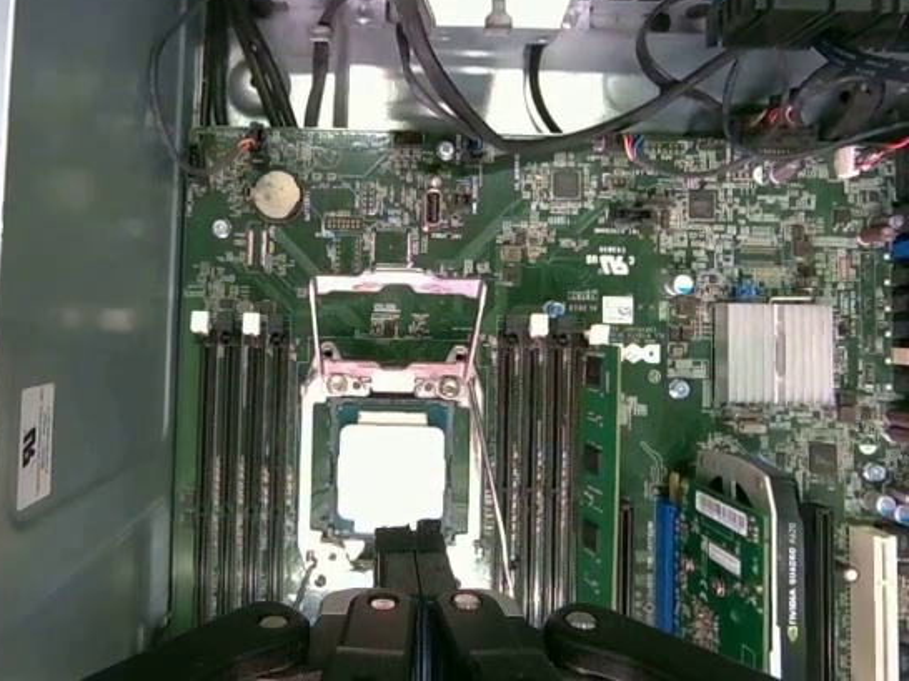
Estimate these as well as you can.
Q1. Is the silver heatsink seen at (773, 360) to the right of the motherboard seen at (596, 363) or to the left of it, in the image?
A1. Right

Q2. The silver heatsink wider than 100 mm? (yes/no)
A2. No

